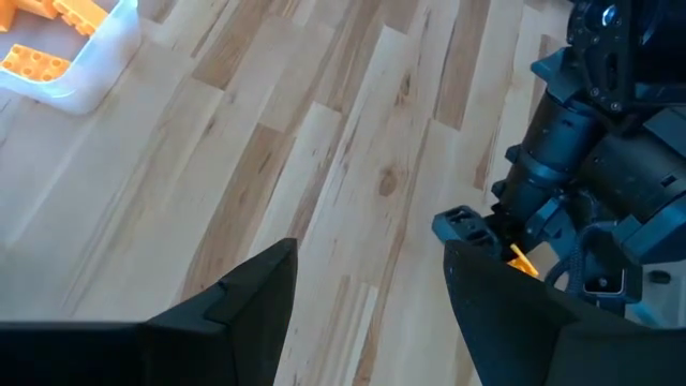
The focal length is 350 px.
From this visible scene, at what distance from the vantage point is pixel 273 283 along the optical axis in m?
0.08

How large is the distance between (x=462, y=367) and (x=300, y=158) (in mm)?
266

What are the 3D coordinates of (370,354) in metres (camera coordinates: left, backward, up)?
(-0.024, -0.327, -0.149)

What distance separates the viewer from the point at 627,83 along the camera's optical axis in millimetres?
180

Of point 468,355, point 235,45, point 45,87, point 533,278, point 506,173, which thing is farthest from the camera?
point 506,173

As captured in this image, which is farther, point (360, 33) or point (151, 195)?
point (360, 33)

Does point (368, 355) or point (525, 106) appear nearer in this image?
point (368, 355)

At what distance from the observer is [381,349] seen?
0.33 m

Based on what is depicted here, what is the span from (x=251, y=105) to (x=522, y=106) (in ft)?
1.12

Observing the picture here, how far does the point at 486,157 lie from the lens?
0.42 meters

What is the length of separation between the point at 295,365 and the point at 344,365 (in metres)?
0.04

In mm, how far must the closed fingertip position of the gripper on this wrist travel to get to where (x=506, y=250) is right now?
215

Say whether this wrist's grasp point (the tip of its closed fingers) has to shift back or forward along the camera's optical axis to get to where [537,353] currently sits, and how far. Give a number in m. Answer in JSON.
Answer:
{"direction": "back", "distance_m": 0.046}

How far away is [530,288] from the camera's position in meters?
0.07

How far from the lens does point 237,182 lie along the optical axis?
1.114ft

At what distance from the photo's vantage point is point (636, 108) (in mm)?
185

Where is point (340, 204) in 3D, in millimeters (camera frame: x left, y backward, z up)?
(5, -359, -8)

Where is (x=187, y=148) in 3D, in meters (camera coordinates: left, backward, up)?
(0.154, -0.337, 0.047)

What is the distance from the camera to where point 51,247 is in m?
0.29

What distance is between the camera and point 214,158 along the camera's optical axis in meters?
0.34

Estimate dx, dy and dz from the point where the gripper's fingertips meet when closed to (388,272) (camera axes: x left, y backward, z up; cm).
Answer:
(-3.4, -24.2, -5.8)

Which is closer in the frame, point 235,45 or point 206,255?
point 206,255

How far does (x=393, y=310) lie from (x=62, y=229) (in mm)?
306

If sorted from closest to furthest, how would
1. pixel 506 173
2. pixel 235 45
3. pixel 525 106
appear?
pixel 235 45 → pixel 506 173 → pixel 525 106

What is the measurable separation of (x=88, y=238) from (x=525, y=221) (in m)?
0.37

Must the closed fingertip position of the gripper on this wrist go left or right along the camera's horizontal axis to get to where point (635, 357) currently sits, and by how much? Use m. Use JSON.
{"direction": "right", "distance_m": 0.028}

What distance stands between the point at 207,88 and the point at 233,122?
46 millimetres
